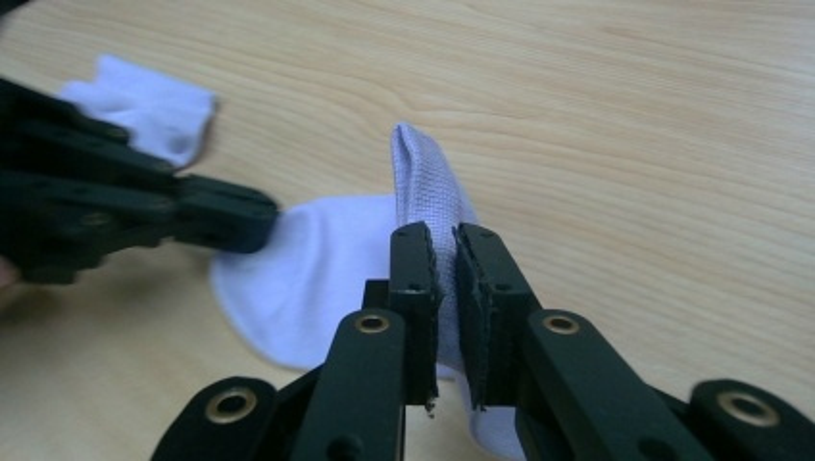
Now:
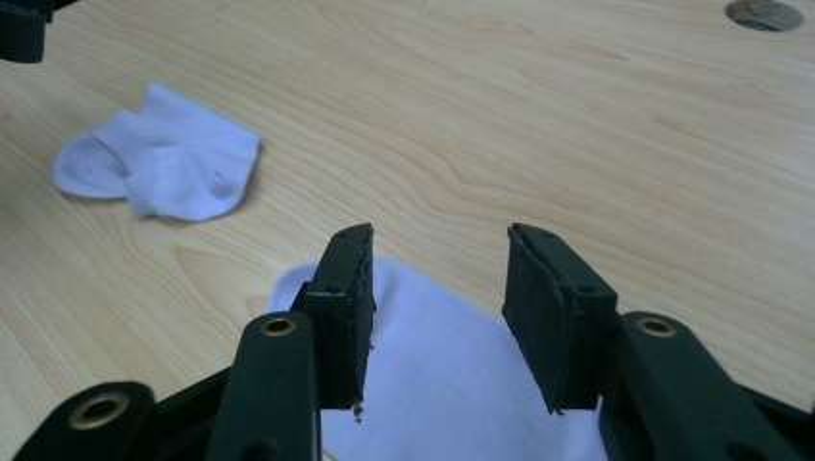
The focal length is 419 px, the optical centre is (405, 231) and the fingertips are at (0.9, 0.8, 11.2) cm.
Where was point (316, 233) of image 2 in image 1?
[270, 172]
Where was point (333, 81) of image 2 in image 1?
[284, 38]
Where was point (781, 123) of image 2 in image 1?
[728, 16]
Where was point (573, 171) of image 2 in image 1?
[522, 86]
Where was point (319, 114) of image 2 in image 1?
[271, 68]
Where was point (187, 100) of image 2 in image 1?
[138, 68]
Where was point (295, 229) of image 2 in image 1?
[250, 172]
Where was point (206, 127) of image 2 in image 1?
[159, 91]
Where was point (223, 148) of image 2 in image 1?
[177, 108]
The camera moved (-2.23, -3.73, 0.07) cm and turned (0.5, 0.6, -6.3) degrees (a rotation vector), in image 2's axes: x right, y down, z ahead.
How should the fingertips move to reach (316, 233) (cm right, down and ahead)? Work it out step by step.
Same point in image 1: (270, 172)
Lens distortion: small
Without the rotation = (270, 172) rotated by (-0.5, -0.6, 6.3) degrees = (272, 161)
Disparity in y = 161 − 233 = -72 px
Pixels from centre = 161 − 231 = -70 px
Depth = (focal length × move down − pixels from centre × move ahead) ÷ disparity = (419 × (-3.73) − (-70) × 0.07) ÷ (-72) = (-1562.87 − (-4.9)) ÷ (-72) = -1557.97 ÷ (-72) = 21.6 cm
Right of the camera = (x − centre x) × depth ÷ focal length = (316 − 405) × 21.6 ÷ 419 = -4.6 cm
Down from the camera = (y − centre y) × depth ÷ focal length = (233 − 231) × 21.6 ÷ 419 = 0.1 cm
Offset = (right, down, depth) − fingertips = (-4.6, 0.1, 21.6) − (0.9, 0.8, 11.2) = (-5.5, -0.7, 10.4) cm
Between the fingers? no
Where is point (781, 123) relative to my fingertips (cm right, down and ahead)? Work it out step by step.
Same point in image 1: (728, 16)
Lens distortion: small
Without the rotation = (728, 16) rotated by (-0.5, -0.6, 6.3) degrees = (741, 58)
Disparity in y = 58 − 123 = -65 px
Pixels from centre = 58 − 231 = -173 px
Depth = (focal length × move down − pixels from centre × move ahead) ÷ disparity = (419 × (-3.73) − (-173) × 0.07) ÷ (-65) = (-1562.87 − (-12.11)) ÷ (-65) = -1550.76 ÷ (-65) = 23.9 cm
Right of the camera ≈ 21.7 cm
Down from the camera ≈ -6.2 cm
Offset = (right, down, depth) − fingertips = (21.7, -6.2, 23.9) − (0.9, 0.8, 11.2) = (20.8, -7.0, 12.7) cm
Between the fingers? no
